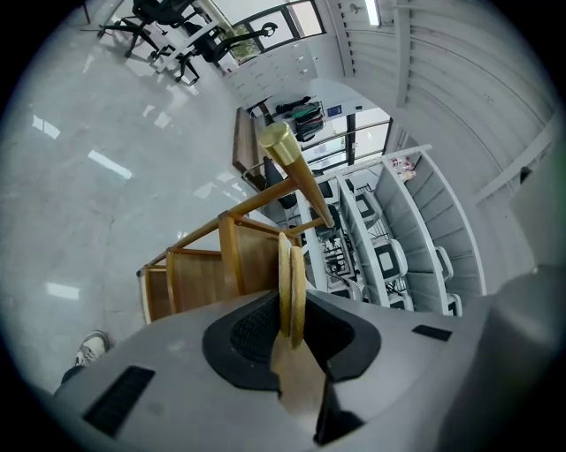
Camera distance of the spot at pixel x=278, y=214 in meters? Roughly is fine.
1.8 m or so.
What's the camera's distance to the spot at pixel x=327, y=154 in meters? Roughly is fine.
5.0 m from the camera.
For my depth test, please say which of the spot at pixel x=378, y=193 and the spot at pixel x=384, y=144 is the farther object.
The spot at pixel x=384, y=144 is the farther one.
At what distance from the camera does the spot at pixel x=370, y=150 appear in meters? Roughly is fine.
It's about 5.0 m away.
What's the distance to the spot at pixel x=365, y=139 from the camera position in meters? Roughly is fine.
Looks like 4.5 m.
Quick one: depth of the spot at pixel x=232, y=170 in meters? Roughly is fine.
Approximately 1.4 m.
